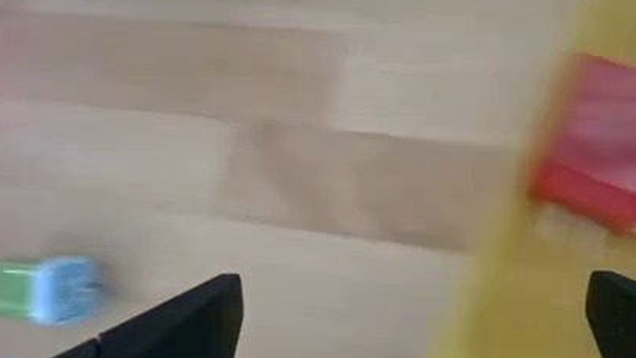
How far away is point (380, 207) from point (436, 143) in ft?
0.123

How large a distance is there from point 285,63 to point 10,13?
0.164m

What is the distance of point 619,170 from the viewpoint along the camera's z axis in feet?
0.552

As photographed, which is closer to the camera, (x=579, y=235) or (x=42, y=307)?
(x=579, y=235)

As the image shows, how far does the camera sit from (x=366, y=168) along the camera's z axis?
0.743 feet

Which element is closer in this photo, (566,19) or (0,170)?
(566,19)

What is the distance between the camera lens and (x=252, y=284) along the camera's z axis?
9.14 inches

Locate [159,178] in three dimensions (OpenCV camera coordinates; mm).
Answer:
(-76, 0, 255)

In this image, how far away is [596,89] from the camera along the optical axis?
0.577 feet

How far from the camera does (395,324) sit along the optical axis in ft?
0.690

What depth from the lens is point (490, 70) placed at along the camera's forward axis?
0.218m

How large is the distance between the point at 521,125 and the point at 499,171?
0.88 inches

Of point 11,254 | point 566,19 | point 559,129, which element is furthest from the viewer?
point 11,254

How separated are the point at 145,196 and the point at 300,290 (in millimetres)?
91

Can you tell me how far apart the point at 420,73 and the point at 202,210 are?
0.120 metres

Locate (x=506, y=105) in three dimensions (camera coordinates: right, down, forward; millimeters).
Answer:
(82, -32, 213)

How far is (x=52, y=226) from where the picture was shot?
0.878ft

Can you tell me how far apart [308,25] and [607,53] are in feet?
0.444

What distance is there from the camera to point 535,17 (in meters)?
0.217

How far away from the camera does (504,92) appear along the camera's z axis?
0.215 meters

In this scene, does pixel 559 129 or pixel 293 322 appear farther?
pixel 293 322

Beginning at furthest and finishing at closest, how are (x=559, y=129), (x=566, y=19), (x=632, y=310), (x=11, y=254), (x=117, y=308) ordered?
(x=11, y=254) > (x=117, y=308) > (x=566, y=19) > (x=559, y=129) > (x=632, y=310)

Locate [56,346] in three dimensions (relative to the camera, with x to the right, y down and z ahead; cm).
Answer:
(-12.6, 8.2, 25.5)
